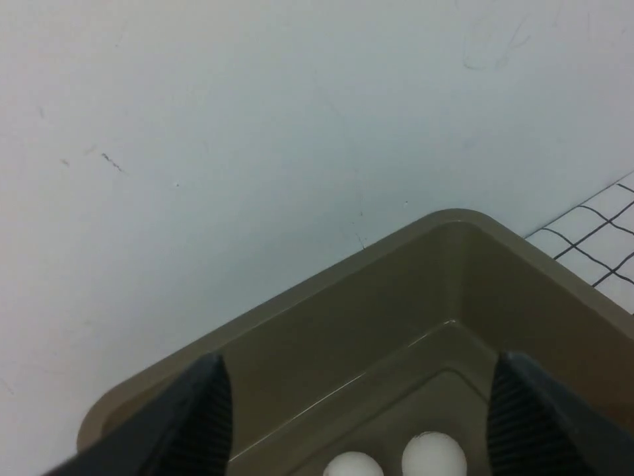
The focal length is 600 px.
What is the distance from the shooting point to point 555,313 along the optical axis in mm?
397

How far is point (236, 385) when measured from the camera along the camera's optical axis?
1.300 ft

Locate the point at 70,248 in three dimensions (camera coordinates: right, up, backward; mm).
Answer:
(-123, -6, -307)

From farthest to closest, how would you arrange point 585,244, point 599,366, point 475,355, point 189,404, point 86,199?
point 585,244, point 475,355, point 599,366, point 86,199, point 189,404

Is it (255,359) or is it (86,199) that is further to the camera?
(255,359)

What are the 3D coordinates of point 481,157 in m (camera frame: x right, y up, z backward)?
(0.130, 0.064, -0.465)

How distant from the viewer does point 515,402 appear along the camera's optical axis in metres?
0.099

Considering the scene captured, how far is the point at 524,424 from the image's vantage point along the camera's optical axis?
0.312ft

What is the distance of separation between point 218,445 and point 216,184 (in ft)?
0.784

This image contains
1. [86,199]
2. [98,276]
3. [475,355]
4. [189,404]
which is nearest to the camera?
[189,404]

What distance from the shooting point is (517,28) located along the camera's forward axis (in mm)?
405

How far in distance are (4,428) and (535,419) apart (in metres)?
0.338

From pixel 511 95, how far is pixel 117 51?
294mm

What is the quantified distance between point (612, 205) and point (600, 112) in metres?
0.122

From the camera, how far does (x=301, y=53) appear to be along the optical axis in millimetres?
319

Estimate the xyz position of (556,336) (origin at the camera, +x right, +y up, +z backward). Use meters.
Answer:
(0.165, -0.068, -0.402)

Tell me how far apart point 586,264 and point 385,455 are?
27.6cm

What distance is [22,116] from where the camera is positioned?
0.854ft

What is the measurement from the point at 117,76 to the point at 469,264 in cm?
29.4

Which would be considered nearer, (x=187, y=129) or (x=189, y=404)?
(x=189, y=404)

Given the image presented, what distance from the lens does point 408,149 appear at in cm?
41.1

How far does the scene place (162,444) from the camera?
8.3 cm
